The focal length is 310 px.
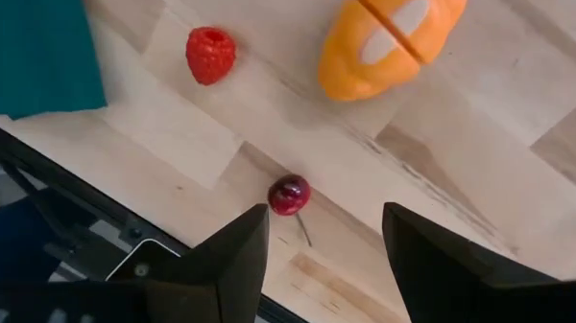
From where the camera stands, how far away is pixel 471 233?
6.77 inches

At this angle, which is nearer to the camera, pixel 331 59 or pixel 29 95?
pixel 331 59

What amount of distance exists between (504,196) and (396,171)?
2.30 inches

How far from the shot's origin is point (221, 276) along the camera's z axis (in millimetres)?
61

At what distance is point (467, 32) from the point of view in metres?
0.135

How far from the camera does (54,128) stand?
19.9 cm

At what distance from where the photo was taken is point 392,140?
0.161m

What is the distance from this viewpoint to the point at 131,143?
0.630ft

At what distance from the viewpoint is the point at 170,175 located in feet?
0.643

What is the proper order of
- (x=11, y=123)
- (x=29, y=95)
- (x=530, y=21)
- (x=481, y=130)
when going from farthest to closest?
1. (x=11, y=123)
2. (x=29, y=95)
3. (x=481, y=130)
4. (x=530, y=21)

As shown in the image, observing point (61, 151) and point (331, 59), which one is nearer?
point (331, 59)

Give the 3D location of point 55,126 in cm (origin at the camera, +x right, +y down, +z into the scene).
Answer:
(-14.4, -2.2, 19.8)

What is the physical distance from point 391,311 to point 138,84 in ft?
0.694

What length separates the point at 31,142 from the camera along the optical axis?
20.7 cm

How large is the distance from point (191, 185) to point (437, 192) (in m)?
0.144

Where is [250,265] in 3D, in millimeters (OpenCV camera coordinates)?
(-10, 27, 79)

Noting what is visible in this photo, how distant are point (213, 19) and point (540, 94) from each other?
0.521ft

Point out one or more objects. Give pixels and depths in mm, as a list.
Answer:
- smooth orange segmented fruit (391,37): 113 mm
- toy cherry (289,194): 166 mm
